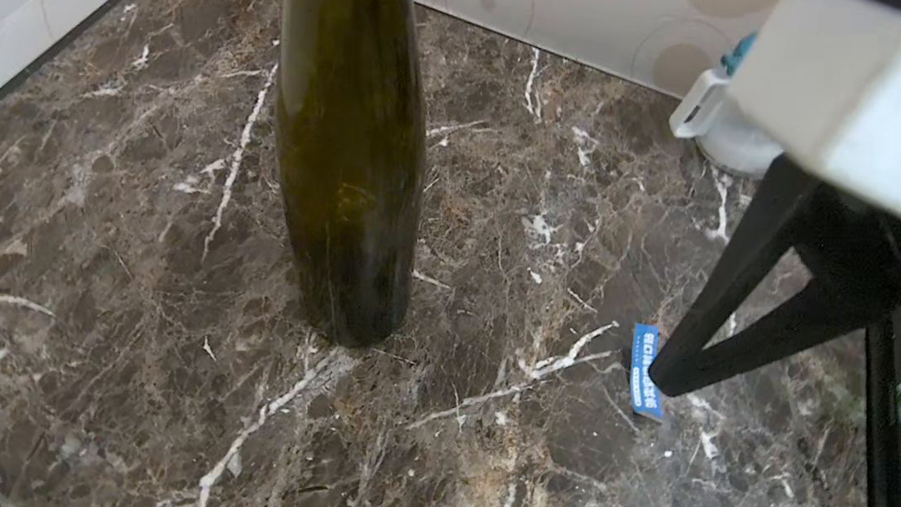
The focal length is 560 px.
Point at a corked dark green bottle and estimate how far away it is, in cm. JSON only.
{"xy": [348, 45], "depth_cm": 21.3}
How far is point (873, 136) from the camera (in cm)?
7.5
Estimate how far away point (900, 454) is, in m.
0.376
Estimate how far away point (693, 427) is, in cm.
38.1
